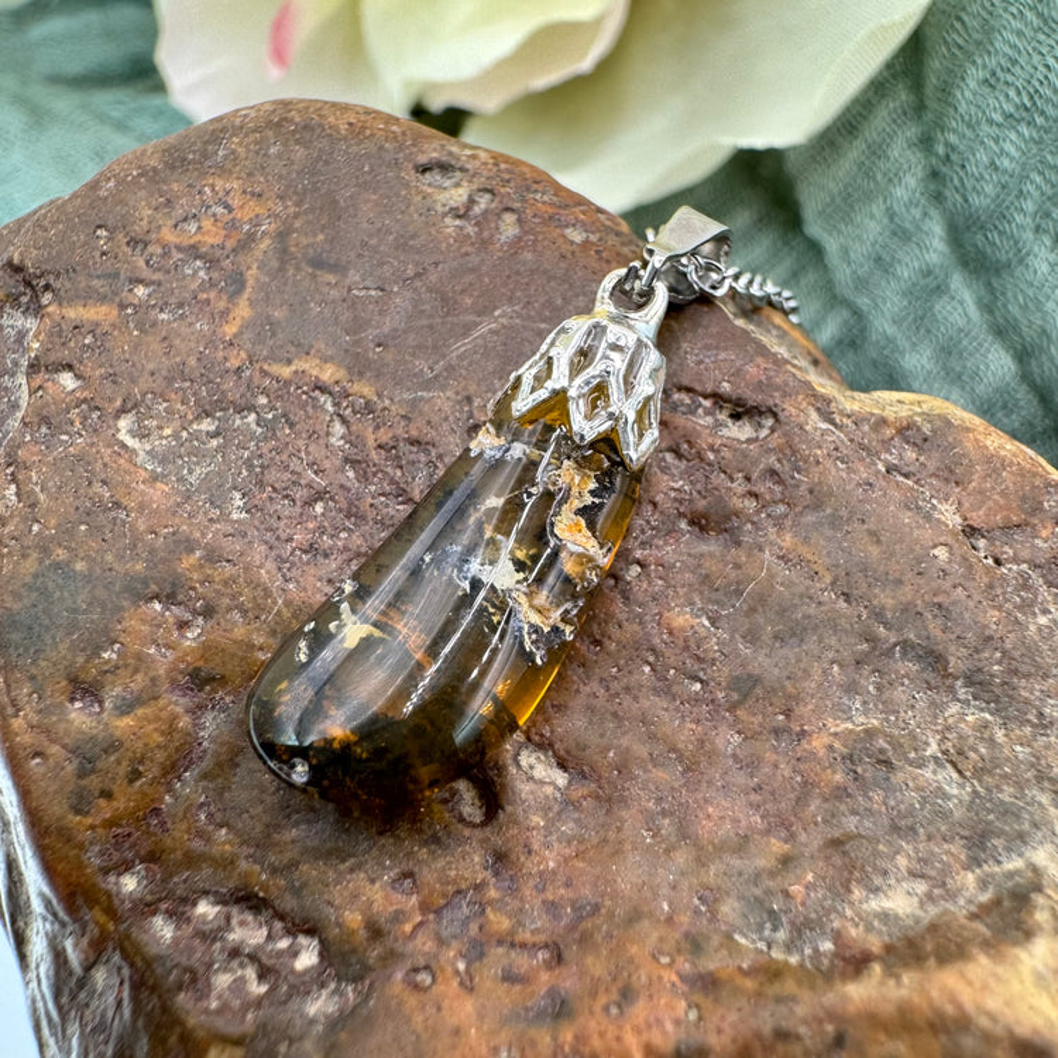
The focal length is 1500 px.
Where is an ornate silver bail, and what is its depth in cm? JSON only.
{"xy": [600, 375], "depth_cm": 9.2}
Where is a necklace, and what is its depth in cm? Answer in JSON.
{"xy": [493, 553], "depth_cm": 9.0}
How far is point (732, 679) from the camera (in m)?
0.090
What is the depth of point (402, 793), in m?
0.087
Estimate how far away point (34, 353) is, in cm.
9.7
